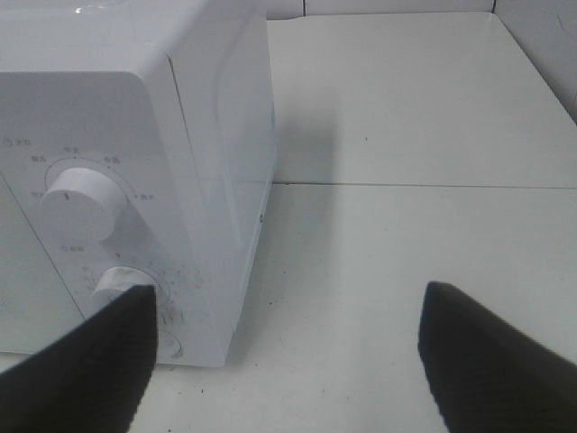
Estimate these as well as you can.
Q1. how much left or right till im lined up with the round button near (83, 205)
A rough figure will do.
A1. 10 cm to the left.

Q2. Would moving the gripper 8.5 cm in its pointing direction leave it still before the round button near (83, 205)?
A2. Yes

